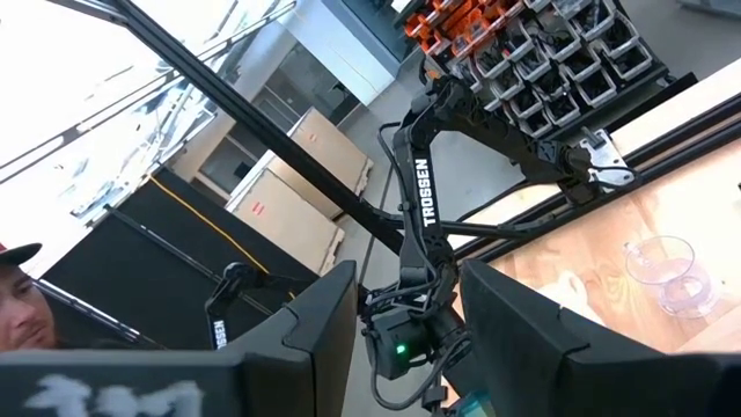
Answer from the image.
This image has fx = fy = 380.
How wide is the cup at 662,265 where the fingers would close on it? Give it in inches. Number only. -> 3.1
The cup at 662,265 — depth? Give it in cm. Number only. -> 53.4
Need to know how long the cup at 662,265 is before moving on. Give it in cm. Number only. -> 13.8
